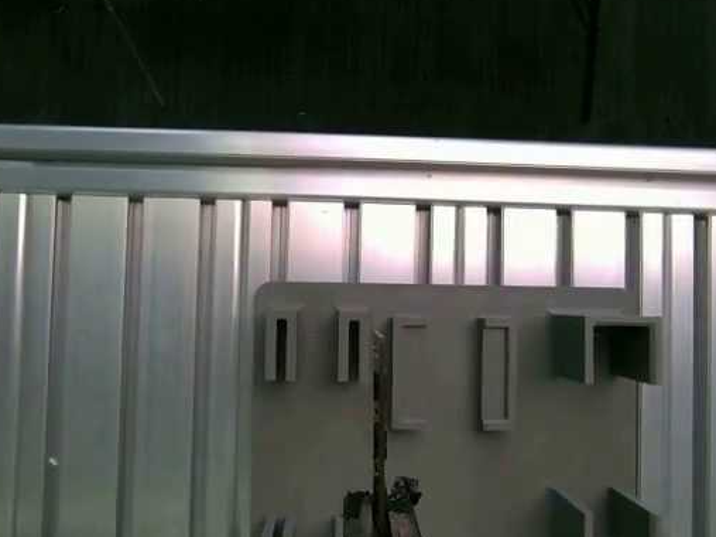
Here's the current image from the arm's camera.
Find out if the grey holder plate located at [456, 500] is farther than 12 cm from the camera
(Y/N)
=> Y
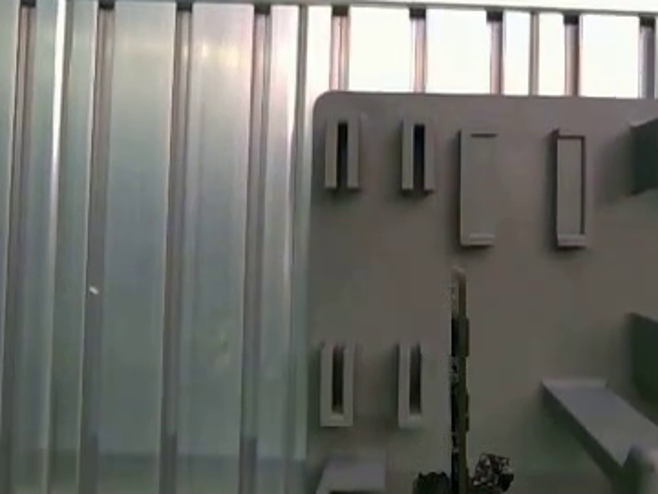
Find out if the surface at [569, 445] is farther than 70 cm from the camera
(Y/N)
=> N
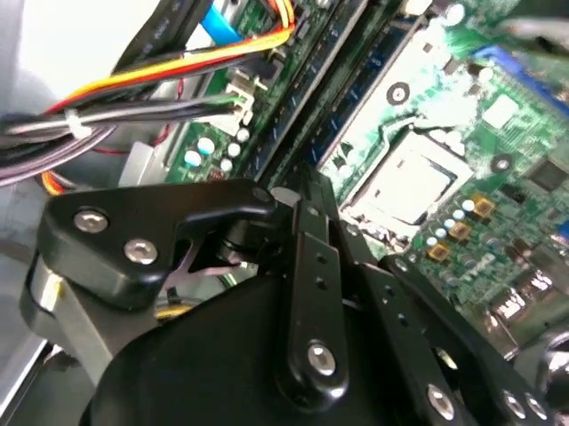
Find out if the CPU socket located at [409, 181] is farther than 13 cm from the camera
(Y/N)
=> Y
